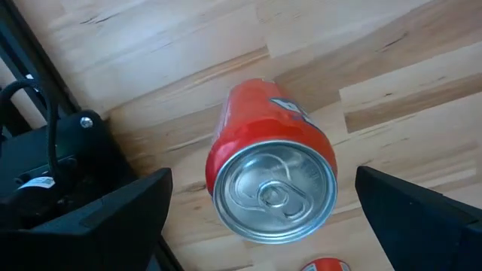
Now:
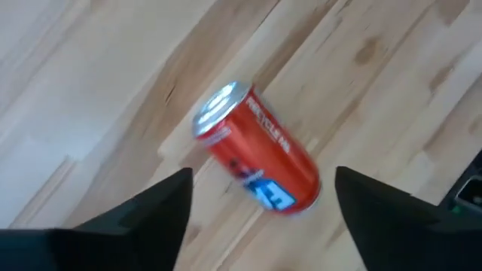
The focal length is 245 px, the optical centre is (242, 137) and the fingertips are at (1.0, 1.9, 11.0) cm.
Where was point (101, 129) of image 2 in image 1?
[309, 39]
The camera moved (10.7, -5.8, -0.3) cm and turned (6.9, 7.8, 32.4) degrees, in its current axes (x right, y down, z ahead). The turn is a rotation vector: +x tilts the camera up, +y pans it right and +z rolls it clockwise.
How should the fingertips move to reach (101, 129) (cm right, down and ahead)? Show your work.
Same point in image 1: (309, 39)
Lens distortion: small
With the camera's turn undone = (309, 39) rotated by (-6.9, -7.8, -32.4) degrees = (223, 61)
Shift in x = 223 − 101 = 122 px
Pixels from centre = 223 − 242 = -19 px
Depth = (focal length × move right − pixels from centre × move ahead) ÷ shift = (245 × 10.7 − (-19) × (-0.3)) ÷ 122 = (2621.5 − 5.7) ÷ 122 = 2615.8 ÷ 122 = 21.4 cm
Right of the camera ≈ -12.5 cm
Down from the camera ≈ -0.7 cm
Offset = (right, down, depth) − fingertips = (-12.5, -0.7, 21.4) − (1.0, 1.9, 11.0) = (-13.5, -2.6, 10.4) cm
Would closing now pinch that exact spot? no
